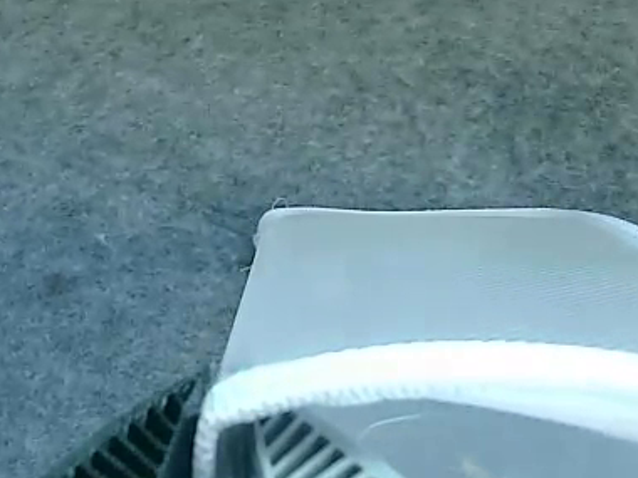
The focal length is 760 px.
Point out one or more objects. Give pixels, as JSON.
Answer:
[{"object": "translucent white pouch", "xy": [489, 297]}]

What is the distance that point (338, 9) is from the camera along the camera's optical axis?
0.378 metres

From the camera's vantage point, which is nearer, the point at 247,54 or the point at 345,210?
the point at 345,210

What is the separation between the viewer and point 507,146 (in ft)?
1.117

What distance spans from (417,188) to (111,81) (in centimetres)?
15.0

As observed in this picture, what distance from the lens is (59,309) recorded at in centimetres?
29.4

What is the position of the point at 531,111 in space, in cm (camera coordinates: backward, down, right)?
(-35.0, -5.6, 9.3)

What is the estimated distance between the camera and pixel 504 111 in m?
0.350

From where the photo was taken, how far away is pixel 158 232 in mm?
313

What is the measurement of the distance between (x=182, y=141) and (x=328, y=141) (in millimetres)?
65

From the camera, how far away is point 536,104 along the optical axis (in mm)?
352

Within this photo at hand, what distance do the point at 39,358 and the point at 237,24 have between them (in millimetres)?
187

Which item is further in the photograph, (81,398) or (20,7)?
(20,7)

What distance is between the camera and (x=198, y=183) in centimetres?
32.6

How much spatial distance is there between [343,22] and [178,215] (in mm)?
129

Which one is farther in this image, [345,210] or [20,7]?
[20,7]

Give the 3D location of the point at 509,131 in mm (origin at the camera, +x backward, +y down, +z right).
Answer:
(-345, -46, 82)

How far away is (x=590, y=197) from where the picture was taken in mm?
329
